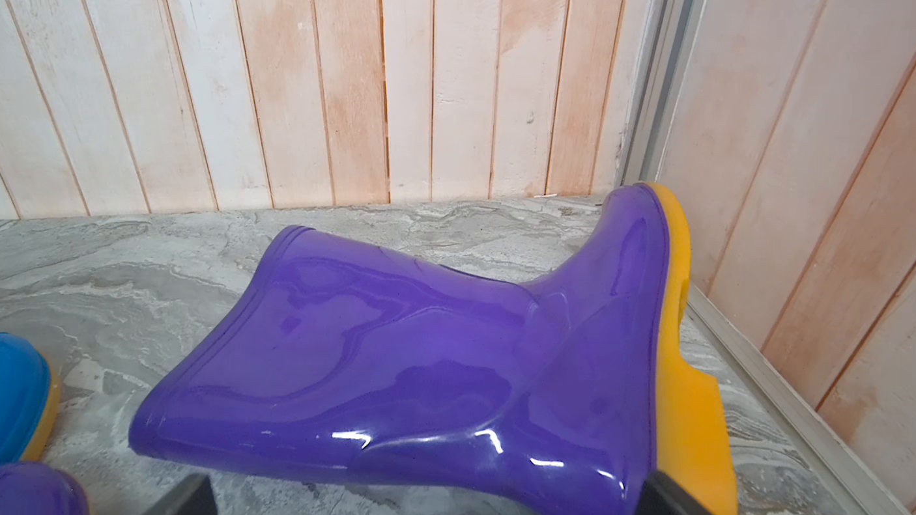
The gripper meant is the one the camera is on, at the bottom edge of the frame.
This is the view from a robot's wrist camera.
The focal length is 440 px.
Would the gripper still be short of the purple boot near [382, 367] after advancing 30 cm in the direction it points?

nope

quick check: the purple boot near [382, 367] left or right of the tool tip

left

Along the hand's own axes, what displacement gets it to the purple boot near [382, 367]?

left 2.6 cm, then down 6.3 cm, then forward 11.3 cm

